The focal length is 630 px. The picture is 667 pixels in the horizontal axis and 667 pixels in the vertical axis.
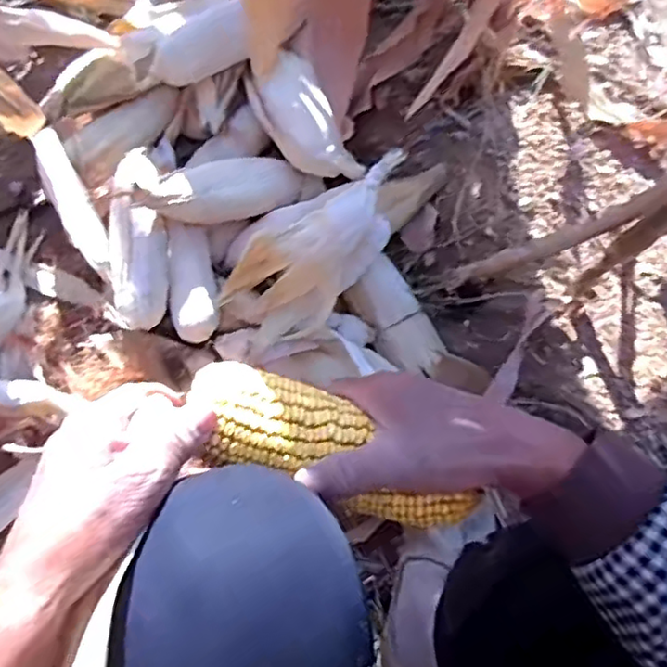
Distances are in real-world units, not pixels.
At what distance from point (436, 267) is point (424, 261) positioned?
1.6 cm

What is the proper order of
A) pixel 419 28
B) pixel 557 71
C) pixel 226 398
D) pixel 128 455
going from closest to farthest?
pixel 128 455, pixel 226 398, pixel 419 28, pixel 557 71

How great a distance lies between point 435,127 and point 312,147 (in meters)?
0.160

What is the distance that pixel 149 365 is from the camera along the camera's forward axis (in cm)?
71.6

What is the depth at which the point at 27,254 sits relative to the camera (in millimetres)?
745

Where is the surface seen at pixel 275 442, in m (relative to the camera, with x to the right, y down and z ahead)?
(-0.032, 0.058, 0.346)

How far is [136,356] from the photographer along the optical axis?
2.338 ft

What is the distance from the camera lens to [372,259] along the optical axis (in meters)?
0.750

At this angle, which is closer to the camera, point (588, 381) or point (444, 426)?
point (444, 426)

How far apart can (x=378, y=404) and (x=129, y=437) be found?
13.9 centimetres

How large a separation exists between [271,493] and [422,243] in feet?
1.700

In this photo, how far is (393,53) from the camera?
735 mm

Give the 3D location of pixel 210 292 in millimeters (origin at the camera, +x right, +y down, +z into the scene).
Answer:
(-151, -50, 750)

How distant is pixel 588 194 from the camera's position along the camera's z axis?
2.657 ft

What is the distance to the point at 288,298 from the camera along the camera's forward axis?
700 millimetres

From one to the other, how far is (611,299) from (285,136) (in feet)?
1.411

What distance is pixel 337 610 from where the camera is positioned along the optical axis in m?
0.303

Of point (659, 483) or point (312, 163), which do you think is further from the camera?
point (312, 163)

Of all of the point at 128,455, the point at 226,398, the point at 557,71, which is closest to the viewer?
the point at 128,455

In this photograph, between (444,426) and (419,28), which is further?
(419,28)

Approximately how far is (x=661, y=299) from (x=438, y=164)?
296 millimetres

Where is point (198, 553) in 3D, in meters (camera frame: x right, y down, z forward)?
(-0.060, 0.097, 0.281)

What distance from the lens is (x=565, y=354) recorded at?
29.28 inches
